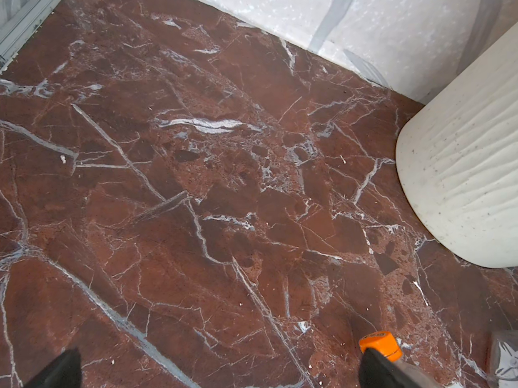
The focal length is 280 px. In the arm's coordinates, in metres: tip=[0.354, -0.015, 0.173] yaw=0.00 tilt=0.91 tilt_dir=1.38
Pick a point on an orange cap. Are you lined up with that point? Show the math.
Orange cap: pixel (385, 340)
Where the gripper would land if it went straight down: (170, 354)
Gap right in the image: about 0.181 m
Gap up in the image: about 0.009 m
Image right, in the arm's axes = (cos(yaw), sin(yaw)) = (cos(0.00), sin(0.00)) = (1.000, 0.000)
Image up, in the arm's axes = (-sin(yaw), cos(yaw)) = (0.000, 1.000)
Move = gap right * image right + gap up * image up = 0.181 * (1.000, 0.000) + 0.009 * (0.000, 1.000) = (0.181, 0.009) m
Goal = tip + move = (0.354, -0.015) + (0.181, 0.009) = (0.535, -0.006) m
Distance to move = sqrt(0.181^2 + 0.009^2) = 0.181 m
Lined up (within 0.02 m)? 0.181 >= 0.02, so no
